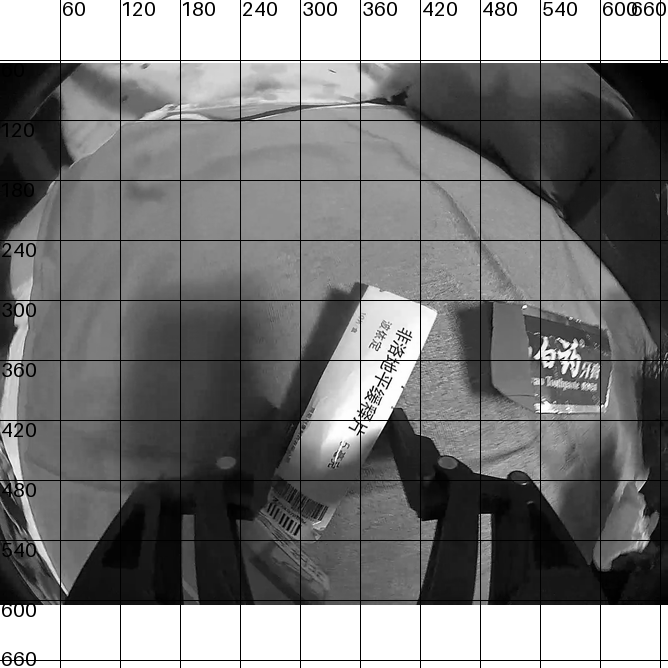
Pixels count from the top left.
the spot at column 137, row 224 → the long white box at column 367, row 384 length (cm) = 27.5
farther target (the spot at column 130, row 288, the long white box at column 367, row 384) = spot at column 130, row 288
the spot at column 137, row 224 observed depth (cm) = 18.6
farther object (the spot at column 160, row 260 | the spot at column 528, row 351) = spot at column 160, row 260
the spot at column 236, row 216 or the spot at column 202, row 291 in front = spot at column 202, row 291
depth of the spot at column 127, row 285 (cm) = 15.8
